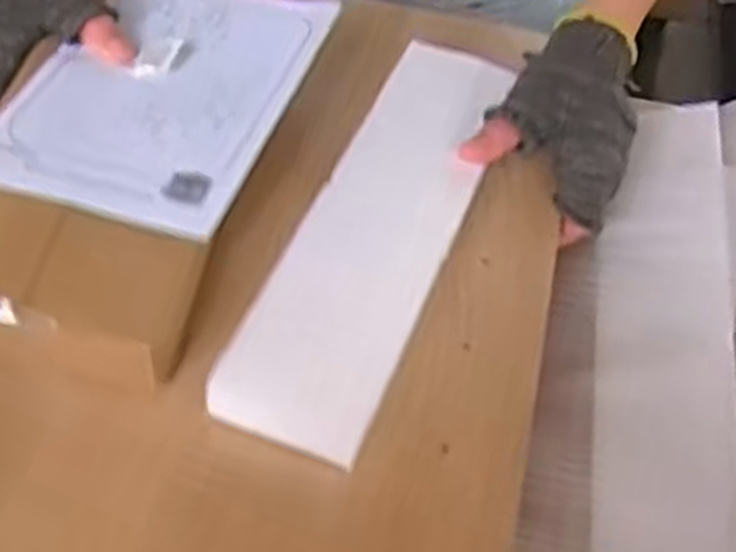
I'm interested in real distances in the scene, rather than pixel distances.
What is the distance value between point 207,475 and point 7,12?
0.324 m

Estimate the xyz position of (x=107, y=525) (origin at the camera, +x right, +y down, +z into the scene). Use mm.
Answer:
(-117, 112, 466)

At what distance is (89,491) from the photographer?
1.553ft

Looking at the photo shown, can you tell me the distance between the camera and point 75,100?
23.07 inches

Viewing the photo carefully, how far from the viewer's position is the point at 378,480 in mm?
494

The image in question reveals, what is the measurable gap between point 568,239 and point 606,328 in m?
0.056

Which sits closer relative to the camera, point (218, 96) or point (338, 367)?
point (338, 367)

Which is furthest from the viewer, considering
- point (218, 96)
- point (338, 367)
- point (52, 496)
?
point (218, 96)

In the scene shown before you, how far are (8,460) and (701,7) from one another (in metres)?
2.613

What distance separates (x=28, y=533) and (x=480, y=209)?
309 mm

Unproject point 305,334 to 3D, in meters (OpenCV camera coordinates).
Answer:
(-0.032, 0.030, 0.531)

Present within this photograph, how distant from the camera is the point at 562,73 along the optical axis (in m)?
0.633

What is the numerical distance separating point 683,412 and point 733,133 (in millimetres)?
224

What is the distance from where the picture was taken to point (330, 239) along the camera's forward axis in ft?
1.847

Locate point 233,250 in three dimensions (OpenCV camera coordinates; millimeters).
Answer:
(-74, -14, 575)

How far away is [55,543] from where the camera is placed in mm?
462

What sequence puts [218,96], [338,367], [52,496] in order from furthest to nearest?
[218,96] → [338,367] → [52,496]

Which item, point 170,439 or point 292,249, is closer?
point 170,439

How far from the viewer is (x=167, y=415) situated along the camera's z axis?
1.619ft

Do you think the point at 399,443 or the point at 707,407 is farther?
the point at 707,407

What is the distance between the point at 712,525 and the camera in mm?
528

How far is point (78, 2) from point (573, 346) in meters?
0.359

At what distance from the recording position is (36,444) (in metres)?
0.479
